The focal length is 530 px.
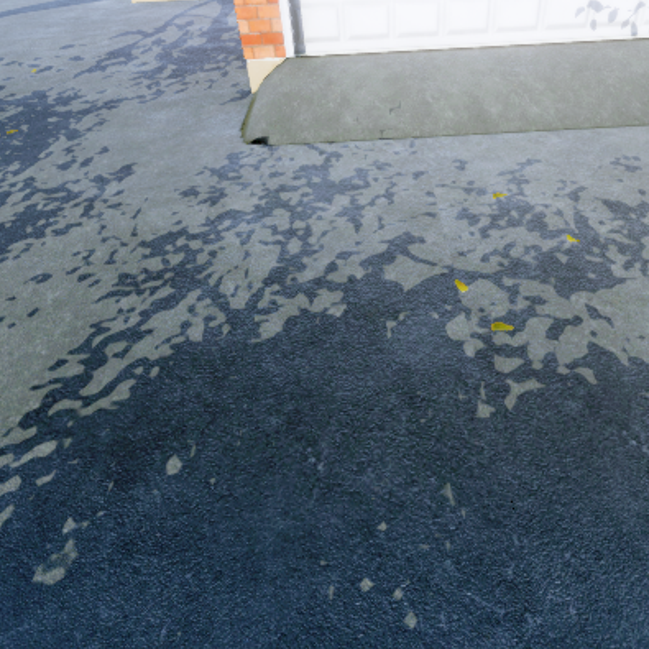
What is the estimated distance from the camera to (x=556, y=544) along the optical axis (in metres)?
1.88

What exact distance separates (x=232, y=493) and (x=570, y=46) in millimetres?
5063

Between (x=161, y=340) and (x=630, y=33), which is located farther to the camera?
(x=630, y=33)

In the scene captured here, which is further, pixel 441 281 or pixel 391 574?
pixel 441 281

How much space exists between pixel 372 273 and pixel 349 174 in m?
1.21

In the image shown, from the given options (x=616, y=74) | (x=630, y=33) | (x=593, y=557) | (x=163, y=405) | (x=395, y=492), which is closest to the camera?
(x=593, y=557)

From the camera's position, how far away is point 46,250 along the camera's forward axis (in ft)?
11.5

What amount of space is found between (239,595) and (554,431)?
1.33 m

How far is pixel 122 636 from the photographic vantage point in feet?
6.16

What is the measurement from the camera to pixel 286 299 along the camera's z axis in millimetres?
2938

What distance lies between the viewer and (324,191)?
3742mm

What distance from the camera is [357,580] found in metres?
1.89

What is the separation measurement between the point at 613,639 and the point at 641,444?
2.44ft

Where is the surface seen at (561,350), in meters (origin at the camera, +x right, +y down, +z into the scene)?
(1.14, 0.12, 2.47)

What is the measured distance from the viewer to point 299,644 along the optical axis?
1789 mm

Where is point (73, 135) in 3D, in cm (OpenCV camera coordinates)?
(-229, -177, 487)

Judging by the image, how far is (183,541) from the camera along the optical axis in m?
2.07

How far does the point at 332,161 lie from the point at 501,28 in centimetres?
251

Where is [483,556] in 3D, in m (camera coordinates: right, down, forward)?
(0.56, 0.78, 1.89)

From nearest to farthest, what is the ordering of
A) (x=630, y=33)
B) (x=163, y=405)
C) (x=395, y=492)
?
(x=395, y=492), (x=163, y=405), (x=630, y=33)

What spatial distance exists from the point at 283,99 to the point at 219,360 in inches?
117

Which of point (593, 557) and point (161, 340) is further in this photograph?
point (161, 340)

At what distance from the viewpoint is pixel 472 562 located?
188 cm
